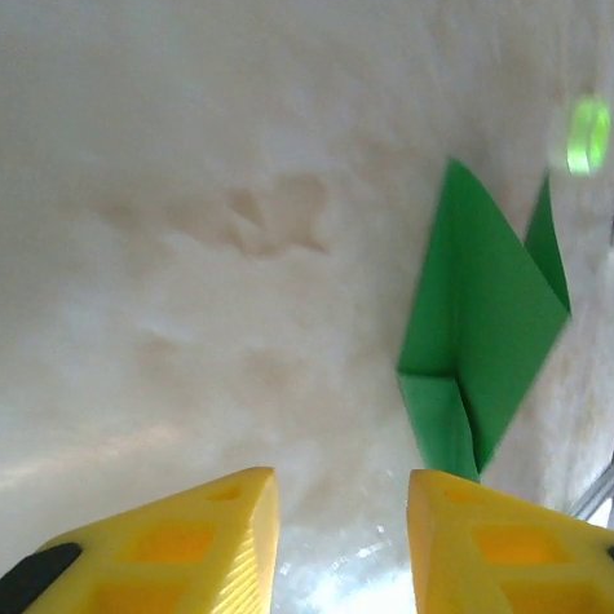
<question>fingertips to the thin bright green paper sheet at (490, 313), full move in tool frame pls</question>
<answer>right by 64 mm; down by 27 mm; forward by 128 mm</answer>
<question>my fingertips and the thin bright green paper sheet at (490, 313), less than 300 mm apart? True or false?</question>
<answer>true</answer>
